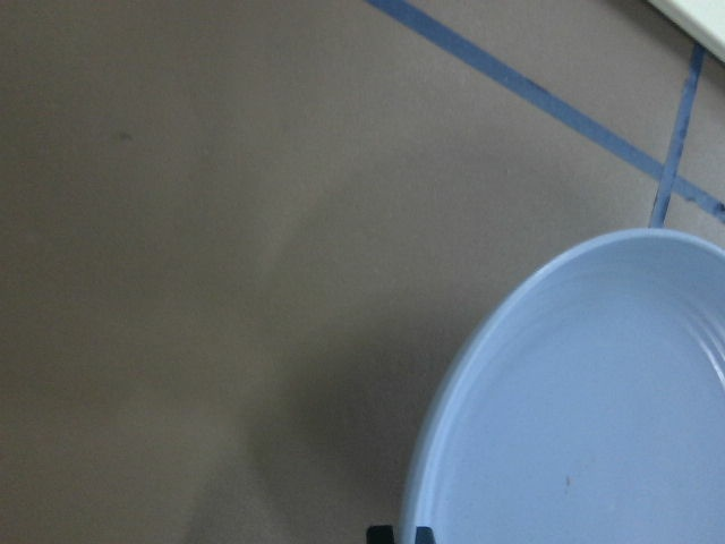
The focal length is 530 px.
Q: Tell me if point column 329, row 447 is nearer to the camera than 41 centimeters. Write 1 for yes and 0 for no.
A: 1
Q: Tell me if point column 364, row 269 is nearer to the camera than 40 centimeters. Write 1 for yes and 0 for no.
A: 1
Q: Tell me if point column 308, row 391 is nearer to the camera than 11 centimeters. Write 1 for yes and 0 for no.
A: 0
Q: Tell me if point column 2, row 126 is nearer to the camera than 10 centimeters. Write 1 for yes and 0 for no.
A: 0
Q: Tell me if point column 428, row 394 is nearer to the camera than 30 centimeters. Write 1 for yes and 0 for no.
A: 1
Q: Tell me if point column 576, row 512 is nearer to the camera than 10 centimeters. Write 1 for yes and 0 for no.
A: 0
